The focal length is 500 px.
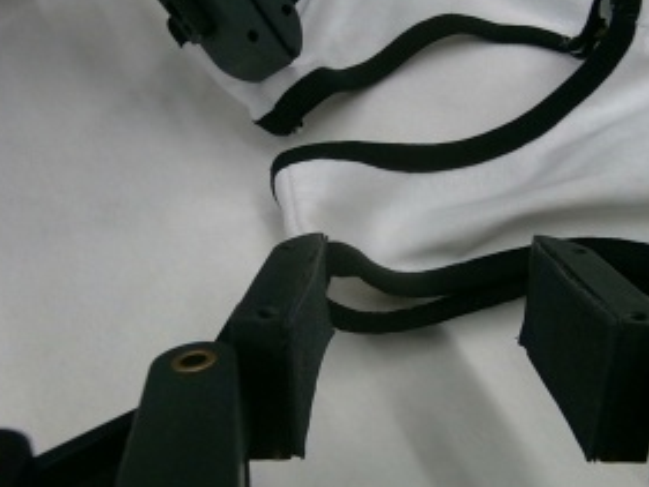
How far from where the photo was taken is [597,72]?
16.1 cm

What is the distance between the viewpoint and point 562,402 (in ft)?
0.255

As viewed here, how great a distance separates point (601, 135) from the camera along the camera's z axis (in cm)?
15.0

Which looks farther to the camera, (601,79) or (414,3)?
(414,3)

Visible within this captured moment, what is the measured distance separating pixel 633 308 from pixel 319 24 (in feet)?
0.554

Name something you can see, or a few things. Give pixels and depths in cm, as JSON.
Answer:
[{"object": "doubled black strap", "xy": [435, 285], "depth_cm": 13.4}]

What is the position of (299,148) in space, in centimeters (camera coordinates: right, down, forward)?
(-0.8, -3.1, 16.5)

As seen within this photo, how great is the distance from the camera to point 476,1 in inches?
8.00

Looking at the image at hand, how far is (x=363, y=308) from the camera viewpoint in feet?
0.444

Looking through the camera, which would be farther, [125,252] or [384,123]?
[384,123]

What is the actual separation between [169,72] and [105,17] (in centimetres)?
4.1

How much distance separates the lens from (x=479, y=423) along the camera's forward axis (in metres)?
0.125

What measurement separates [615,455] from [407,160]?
0.107 meters

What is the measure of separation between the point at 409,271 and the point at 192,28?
3.53 inches

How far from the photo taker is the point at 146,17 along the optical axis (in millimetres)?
201

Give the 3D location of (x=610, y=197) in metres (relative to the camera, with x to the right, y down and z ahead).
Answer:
(0.082, -0.013, 0.135)

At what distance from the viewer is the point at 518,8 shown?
20.1 centimetres

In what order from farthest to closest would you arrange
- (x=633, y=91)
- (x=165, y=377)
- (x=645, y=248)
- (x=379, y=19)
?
(x=379, y=19)
(x=633, y=91)
(x=645, y=248)
(x=165, y=377)
